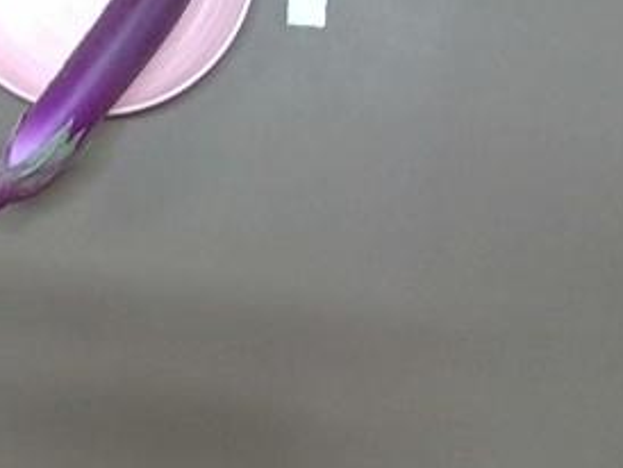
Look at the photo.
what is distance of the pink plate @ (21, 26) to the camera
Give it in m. 0.536 metres.
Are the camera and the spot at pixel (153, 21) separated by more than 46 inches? No.
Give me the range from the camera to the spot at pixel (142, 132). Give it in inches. 22.0 inches.
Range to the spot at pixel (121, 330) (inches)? 22.5 inches.
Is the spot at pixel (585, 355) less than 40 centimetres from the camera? No.
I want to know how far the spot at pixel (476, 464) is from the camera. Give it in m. 0.611 metres.
